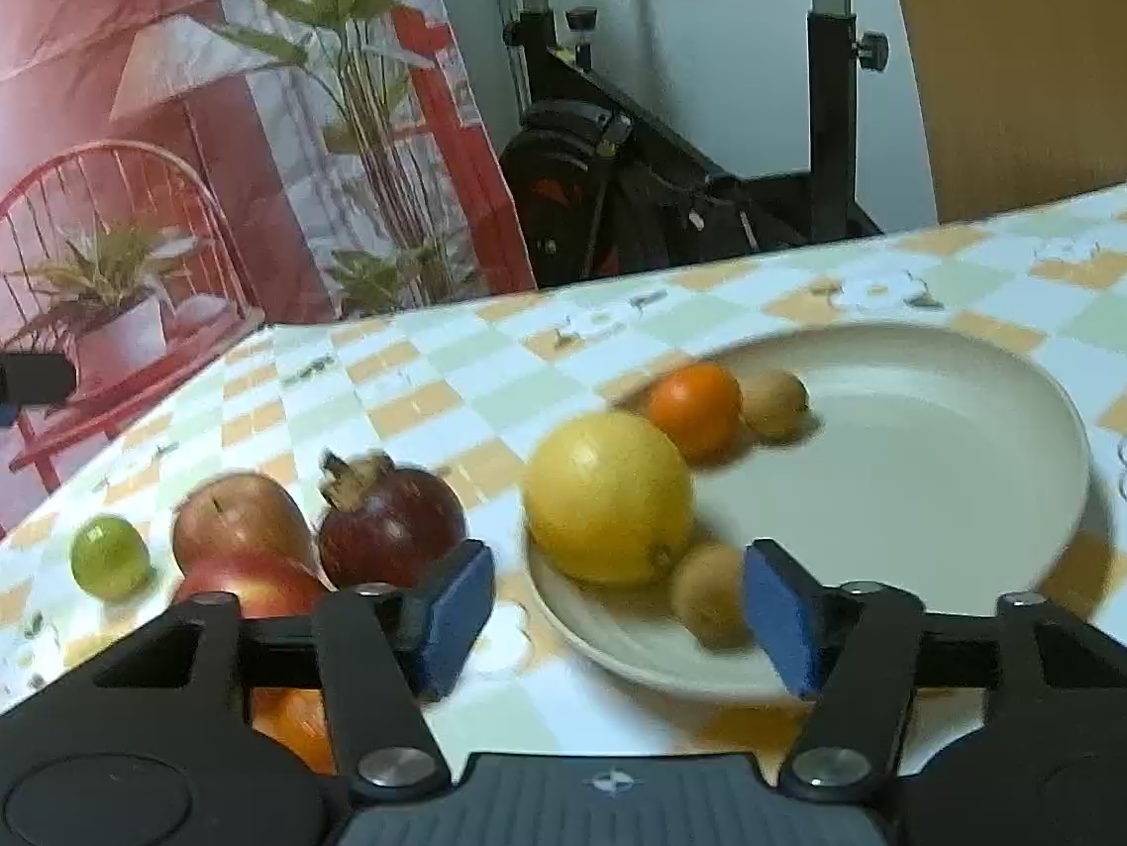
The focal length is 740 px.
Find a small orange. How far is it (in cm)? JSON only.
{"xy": [692, 401], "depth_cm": 28.1}
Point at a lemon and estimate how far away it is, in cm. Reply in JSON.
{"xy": [609, 495], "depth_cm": 22.1}
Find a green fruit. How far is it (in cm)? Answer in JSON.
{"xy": [109, 558], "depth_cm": 30.6}
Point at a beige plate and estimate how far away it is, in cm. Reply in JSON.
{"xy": [940, 473], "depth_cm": 23.9}
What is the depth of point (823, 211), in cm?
102.2
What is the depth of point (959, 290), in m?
0.368
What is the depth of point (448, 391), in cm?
44.7
